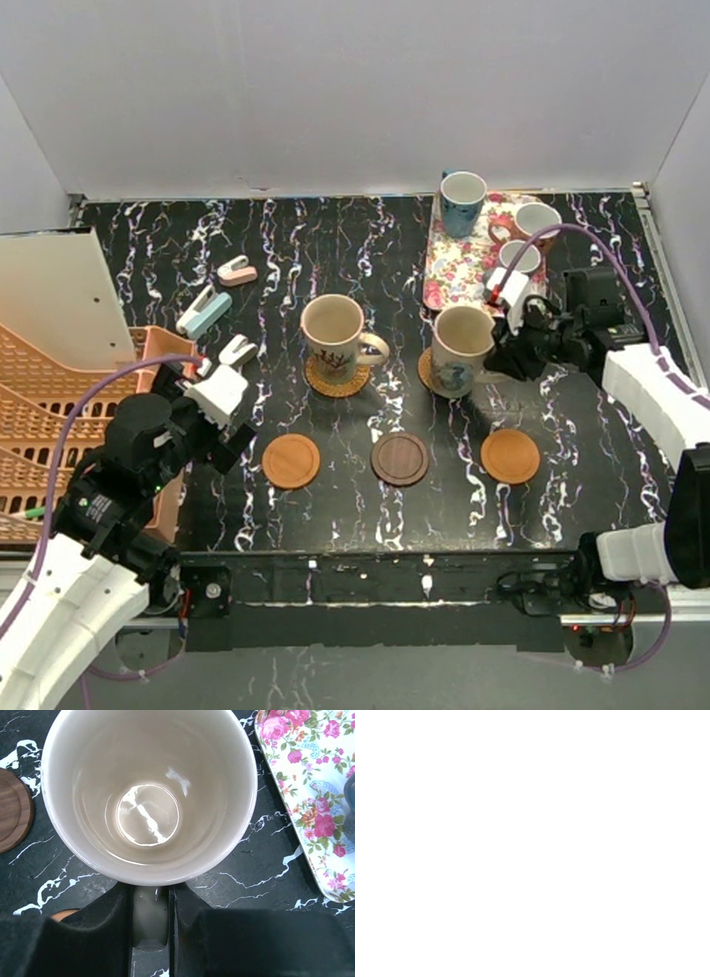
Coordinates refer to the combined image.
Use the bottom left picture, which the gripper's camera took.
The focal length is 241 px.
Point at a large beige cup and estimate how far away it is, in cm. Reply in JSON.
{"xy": [148, 793], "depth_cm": 15.1}
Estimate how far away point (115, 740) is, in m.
0.122
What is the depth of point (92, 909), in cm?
8.4
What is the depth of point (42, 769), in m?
0.096
